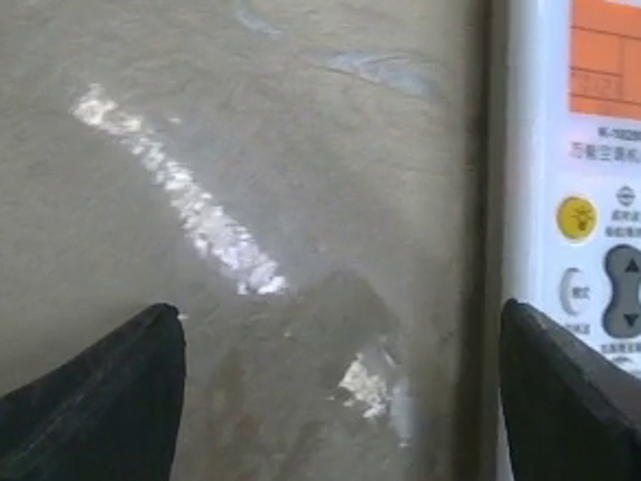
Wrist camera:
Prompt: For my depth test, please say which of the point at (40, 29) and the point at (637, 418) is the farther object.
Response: the point at (40, 29)

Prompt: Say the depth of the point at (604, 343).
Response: 16.5 centimeters

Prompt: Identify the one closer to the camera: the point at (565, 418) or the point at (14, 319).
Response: the point at (565, 418)

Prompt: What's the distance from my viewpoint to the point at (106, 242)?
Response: 14.9 centimeters

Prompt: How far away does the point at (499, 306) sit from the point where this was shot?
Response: 16.5 centimeters

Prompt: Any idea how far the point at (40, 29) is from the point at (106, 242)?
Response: 3.7 centimeters

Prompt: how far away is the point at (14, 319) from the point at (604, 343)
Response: 10.7 centimeters

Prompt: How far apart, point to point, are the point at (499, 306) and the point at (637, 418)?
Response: 7.3 centimeters

